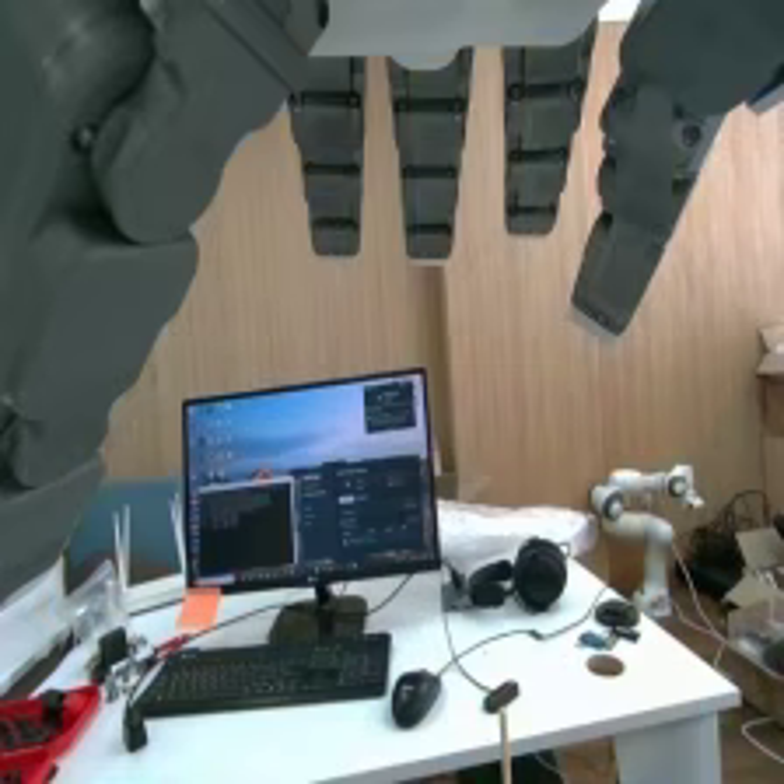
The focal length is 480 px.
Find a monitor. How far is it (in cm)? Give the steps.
Position in the image: (323, 484)
Edges: (188, 495), (432, 470)
Size in the image = √((432 − 188)² + (495 − 470)²) = 245 px
True size ≈ 52.7 cm
Distance from the camera = focal length × true size / size in the image = 480 × 52.7 / 245 = 103.2 cm
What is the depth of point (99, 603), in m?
1.02
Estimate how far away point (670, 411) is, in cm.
280.9
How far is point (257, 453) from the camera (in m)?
1.04
